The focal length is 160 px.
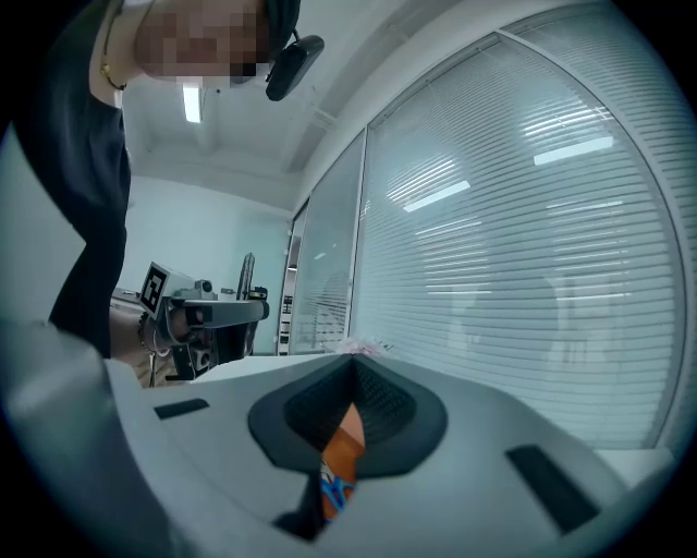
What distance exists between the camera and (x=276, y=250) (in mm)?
2253

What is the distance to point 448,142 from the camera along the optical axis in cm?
43.8

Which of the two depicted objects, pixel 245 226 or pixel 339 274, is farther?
pixel 245 226

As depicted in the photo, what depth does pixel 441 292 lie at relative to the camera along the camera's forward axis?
442 millimetres

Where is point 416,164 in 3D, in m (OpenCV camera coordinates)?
(0.257, -0.447, 0.562)

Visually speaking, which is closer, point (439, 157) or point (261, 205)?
point (439, 157)

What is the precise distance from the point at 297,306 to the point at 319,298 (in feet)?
1.51

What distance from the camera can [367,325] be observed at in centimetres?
70.1

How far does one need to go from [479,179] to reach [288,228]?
2440 mm

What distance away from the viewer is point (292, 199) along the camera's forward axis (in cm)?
241.0

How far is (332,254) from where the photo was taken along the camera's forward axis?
3.359ft

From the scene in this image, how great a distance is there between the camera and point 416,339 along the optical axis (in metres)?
0.49

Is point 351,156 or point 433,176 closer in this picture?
point 433,176

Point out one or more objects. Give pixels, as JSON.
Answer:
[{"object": "container", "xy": [345, 448]}]

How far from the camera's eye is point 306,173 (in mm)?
2093

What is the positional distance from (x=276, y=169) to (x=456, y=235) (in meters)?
2.89

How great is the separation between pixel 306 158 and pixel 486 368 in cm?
295.7

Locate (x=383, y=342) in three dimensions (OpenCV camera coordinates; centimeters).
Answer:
(12.3, 26.5, 61.1)
